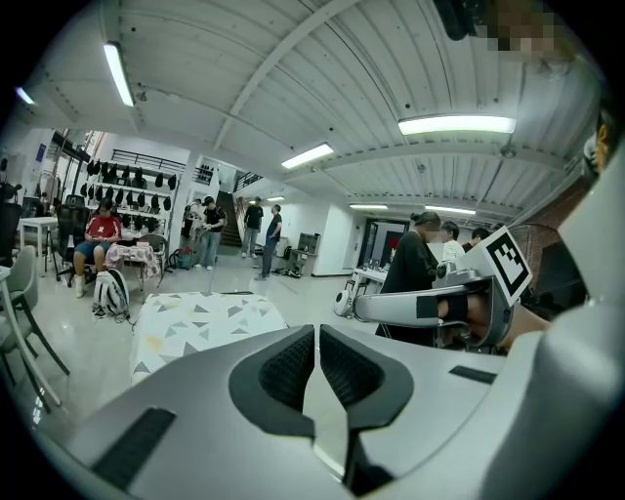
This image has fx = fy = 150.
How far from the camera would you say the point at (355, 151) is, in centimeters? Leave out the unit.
237
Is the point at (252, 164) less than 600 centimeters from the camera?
Yes
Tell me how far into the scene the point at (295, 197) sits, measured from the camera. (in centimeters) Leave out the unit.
543
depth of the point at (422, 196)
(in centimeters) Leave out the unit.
321
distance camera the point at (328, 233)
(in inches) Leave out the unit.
182
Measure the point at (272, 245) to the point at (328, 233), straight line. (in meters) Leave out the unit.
1.94
